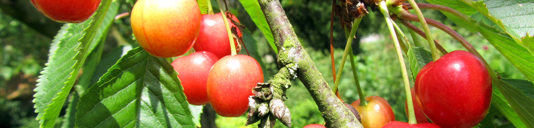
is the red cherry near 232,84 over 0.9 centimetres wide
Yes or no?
Yes.
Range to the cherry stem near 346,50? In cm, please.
13.2 centimetres.
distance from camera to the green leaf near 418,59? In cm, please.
12.7 centimetres.
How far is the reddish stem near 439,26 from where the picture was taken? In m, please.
0.127 metres.
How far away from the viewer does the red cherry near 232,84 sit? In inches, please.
4.4 inches.
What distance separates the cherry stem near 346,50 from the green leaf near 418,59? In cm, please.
2.5 centimetres.
